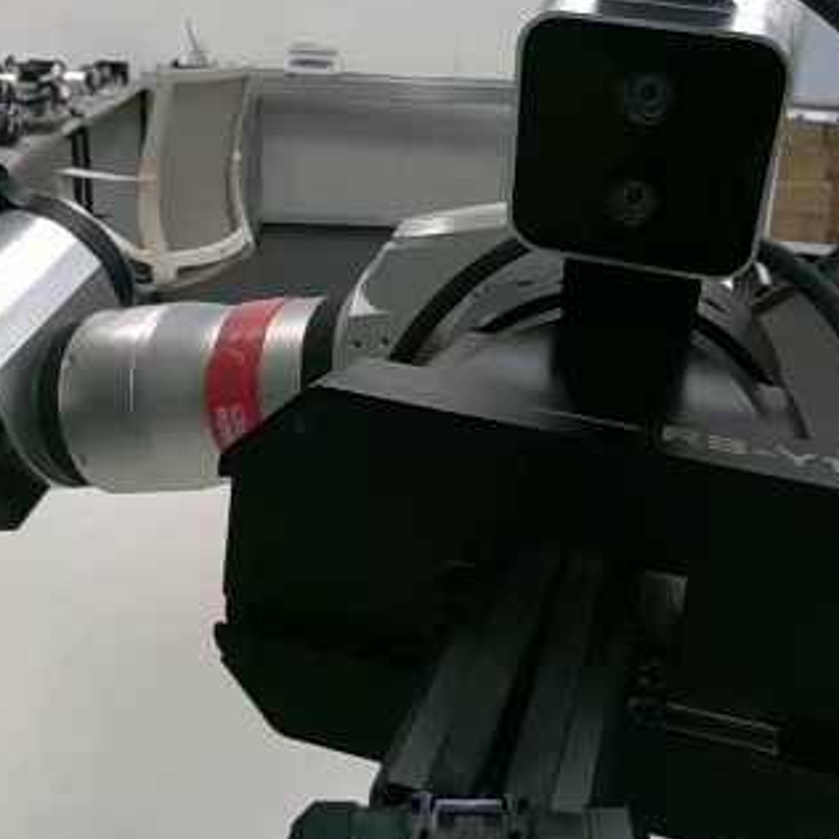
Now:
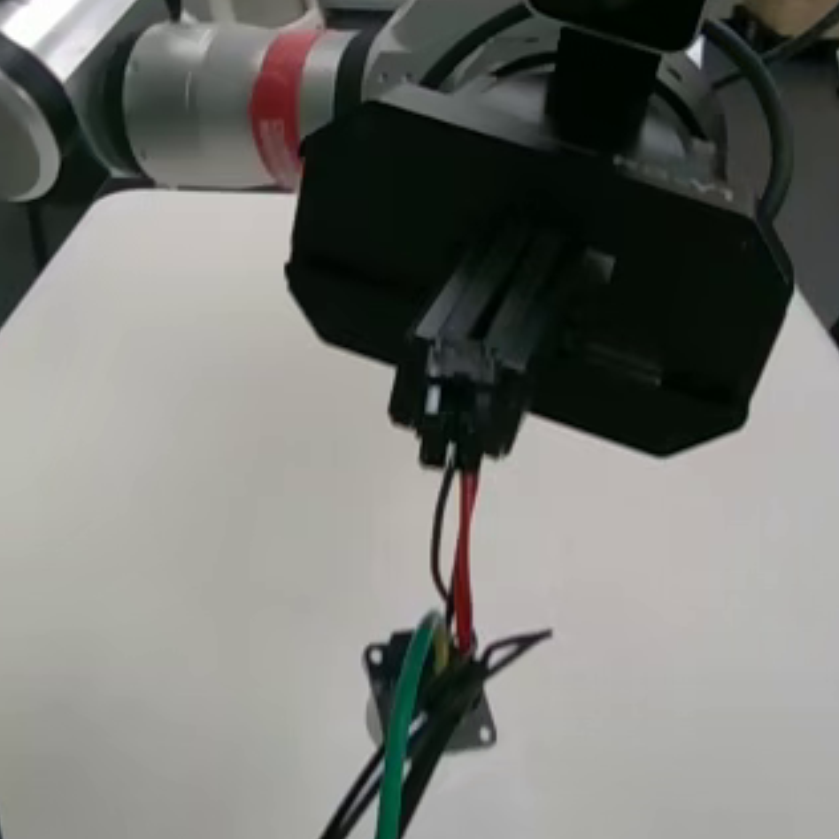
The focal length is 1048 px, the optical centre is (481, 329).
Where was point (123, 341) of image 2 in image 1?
[25, 607]
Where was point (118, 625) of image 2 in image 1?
out of view
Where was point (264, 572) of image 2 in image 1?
out of view
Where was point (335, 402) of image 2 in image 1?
hidden
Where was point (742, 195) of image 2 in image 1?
moved
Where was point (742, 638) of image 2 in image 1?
out of view
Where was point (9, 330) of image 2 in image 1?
out of view
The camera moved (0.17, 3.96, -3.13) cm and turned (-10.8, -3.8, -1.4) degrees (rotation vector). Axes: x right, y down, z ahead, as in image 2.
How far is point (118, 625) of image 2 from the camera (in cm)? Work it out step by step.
Match in image 1: out of view, so can't triangulate
Estimated depth ≈ 58.2 cm
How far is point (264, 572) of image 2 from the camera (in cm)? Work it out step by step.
Match in image 1: out of view, so can't triangulate
Estimated depth ≈ 62.8 cm
